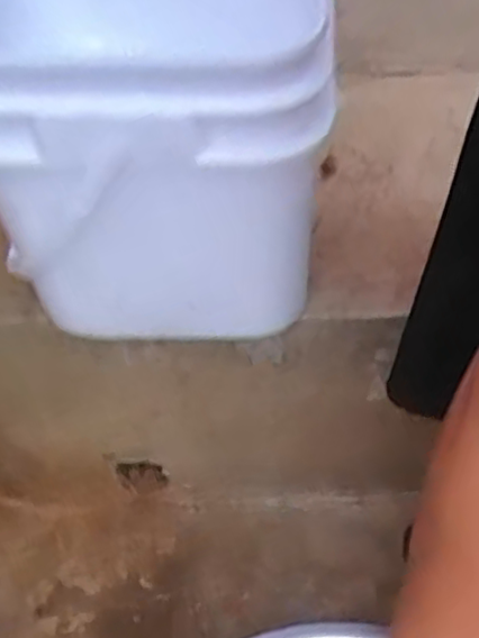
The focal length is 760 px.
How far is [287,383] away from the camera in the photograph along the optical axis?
0.575 metres

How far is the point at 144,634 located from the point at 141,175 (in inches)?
16.49

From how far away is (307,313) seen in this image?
1.696ft

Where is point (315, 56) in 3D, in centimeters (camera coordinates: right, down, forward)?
(3.7, -12.0, 37.4)

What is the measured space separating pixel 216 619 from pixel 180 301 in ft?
1.038

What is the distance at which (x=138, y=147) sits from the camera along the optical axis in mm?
387

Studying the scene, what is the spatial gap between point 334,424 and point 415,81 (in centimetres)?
31.9

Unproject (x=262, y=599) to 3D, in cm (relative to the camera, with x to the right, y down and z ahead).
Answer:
(2.0, 25.1, 64.9)

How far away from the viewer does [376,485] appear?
0.672 m

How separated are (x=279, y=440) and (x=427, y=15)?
0.388 m

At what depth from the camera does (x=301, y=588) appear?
65.0cm

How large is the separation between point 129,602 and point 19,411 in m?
0.195

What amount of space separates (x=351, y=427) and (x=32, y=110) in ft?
1.152

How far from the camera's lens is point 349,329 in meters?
0.526

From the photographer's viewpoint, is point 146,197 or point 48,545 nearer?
point 146,197

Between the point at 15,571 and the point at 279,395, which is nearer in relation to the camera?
the point at 279,395

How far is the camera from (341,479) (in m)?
0.666

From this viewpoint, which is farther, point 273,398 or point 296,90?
point 273,398

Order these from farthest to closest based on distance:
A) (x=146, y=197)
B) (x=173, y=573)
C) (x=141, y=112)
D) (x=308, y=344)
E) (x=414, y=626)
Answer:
(x=173, y=573), (x=308, y=344), (x=146, y=197), (x=141, y=112), (x=414, y=626)

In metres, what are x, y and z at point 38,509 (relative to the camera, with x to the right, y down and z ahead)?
(-0.191, 0.185, 0.731)

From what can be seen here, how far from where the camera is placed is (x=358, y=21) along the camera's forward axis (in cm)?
67.9

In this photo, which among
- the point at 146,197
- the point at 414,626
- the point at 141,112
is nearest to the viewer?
the point at 414,626

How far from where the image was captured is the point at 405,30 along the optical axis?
27.05 inches
